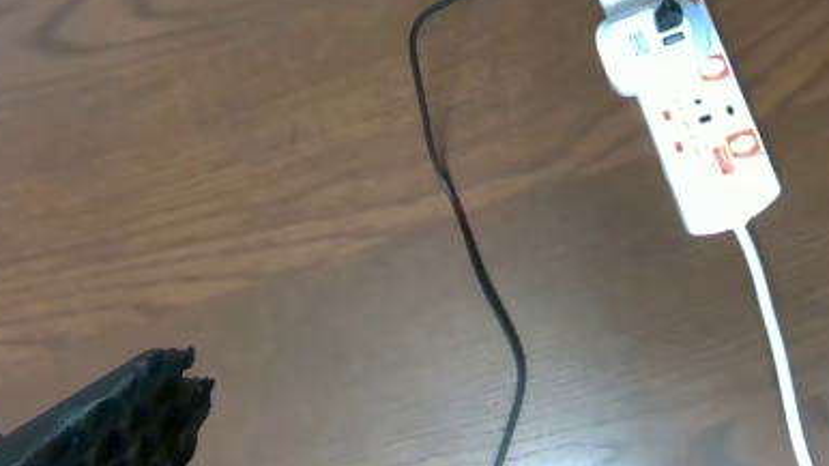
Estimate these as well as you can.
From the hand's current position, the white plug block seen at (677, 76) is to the right.
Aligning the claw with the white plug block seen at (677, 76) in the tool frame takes 0.107 m right and 0.087 m down.
